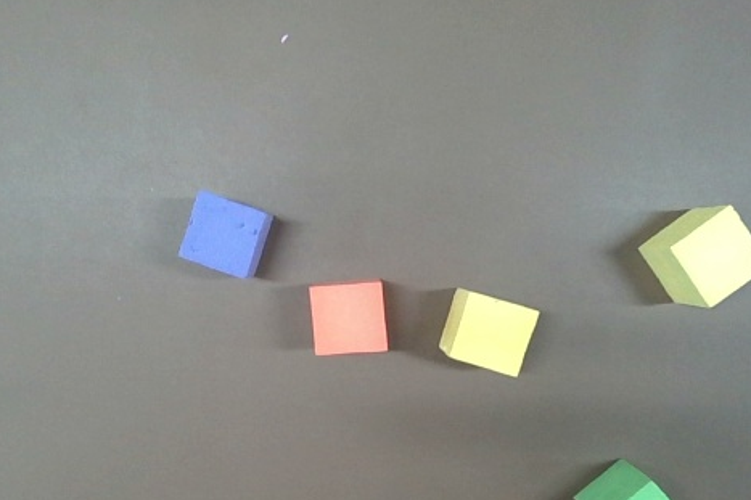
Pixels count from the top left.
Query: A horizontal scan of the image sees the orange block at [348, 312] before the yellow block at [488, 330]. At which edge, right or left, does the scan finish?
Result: Right
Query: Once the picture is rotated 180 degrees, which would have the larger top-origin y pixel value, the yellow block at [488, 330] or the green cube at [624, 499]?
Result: The yellow block
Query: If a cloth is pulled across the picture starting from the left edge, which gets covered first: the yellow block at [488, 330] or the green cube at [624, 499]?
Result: The yellow block
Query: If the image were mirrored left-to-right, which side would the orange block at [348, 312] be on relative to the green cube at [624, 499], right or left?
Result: Right
